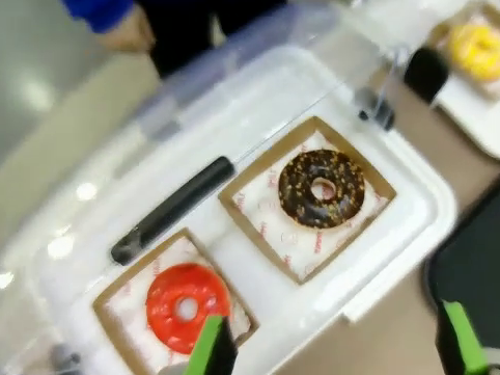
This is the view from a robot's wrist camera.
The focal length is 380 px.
[request] In terms of distance to the camera, which is greater: the cardboard box at [312, 126] or the red glazed donut? Tell me briefly.
[reply] The cardboard box is farther.
[request] The cardboard box at [312, 126] less wide than 10 in? True or false?
[reply] true
[request] Judging from the image, how far is the red glazed donut at [186, 283] from the cardboard box at [312, 126]? Tell me briefly.
[reply] Looks like 8.6 in.
